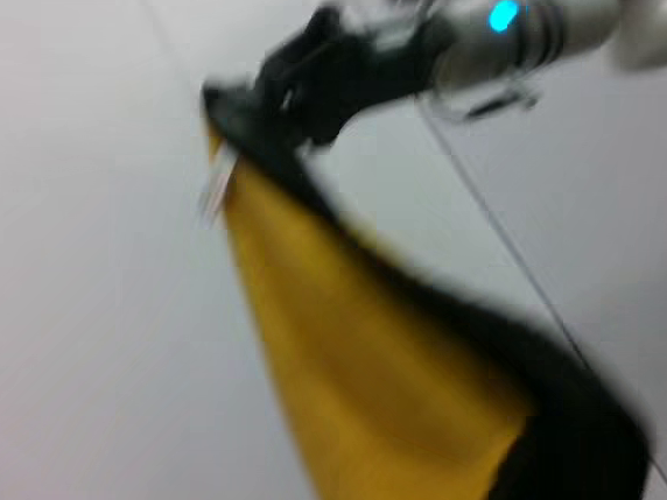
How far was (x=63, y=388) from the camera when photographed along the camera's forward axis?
1.544 feet

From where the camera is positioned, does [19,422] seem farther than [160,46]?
No

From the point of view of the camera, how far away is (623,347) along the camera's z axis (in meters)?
0.83

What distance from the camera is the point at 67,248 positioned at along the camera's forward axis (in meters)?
0.53

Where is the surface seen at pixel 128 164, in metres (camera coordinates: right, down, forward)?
(-0.176, -0.073, 0.612)

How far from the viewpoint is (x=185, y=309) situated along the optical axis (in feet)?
1.83

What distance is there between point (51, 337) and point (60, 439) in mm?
72

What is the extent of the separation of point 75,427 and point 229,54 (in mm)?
469

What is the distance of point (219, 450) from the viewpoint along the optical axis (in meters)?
0.51

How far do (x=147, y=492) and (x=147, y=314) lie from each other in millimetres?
133

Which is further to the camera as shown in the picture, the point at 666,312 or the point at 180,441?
the point at 666,312

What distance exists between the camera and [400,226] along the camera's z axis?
78.2cm

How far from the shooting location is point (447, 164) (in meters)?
0.91

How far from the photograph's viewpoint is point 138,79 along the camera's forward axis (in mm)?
682

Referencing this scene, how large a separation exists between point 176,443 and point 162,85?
0.36 m

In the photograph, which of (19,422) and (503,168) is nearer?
(19,422)

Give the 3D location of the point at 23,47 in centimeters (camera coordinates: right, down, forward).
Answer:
(-27.0, -17.7, 62.5)
